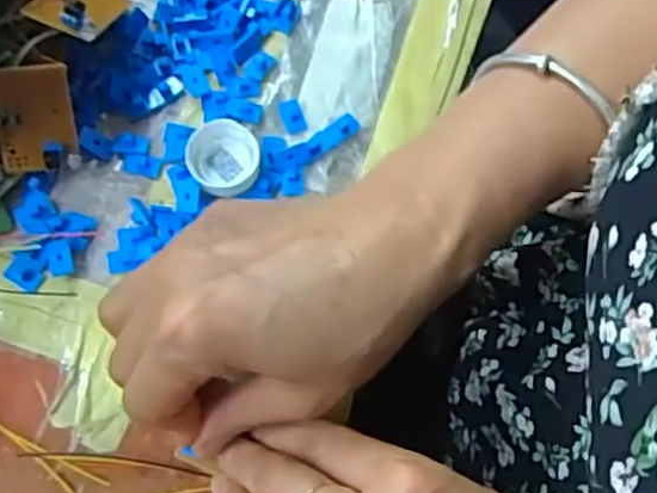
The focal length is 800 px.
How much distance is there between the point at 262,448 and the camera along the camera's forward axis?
28.9 cm

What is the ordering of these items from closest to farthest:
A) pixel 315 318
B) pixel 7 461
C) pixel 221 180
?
pixel 315 318, pixel 7 461, pixel 221 180

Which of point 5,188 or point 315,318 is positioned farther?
point 5,188

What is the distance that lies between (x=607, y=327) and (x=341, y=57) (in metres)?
0.215

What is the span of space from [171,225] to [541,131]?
15.7cm

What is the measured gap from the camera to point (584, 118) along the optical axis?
26.1 centimetres

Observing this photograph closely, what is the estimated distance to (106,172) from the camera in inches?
13.97

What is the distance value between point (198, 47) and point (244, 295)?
0.169 meters

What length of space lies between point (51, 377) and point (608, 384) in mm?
223

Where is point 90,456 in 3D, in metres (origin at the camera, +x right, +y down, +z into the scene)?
(-0.093, 0.082, 0.310)

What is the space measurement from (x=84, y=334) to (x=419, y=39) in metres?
0.202

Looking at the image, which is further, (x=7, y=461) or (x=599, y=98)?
(x=7, y=461)

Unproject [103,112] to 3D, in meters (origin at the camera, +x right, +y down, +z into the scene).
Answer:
(-0.101, -0.060, 0.360)

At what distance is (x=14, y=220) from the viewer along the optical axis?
344 mm

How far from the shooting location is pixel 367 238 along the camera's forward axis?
0.251 m

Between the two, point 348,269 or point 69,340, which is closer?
point 348,269

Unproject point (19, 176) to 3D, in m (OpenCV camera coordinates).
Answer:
(-0.133, -0.030, 0.345)

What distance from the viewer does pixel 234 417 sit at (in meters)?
0.285

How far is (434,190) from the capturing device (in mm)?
256

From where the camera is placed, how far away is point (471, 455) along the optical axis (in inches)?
13.86

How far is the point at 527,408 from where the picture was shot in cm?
31.0

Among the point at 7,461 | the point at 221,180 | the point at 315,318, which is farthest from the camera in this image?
the point at 221,180

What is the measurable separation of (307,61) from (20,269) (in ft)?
0.516
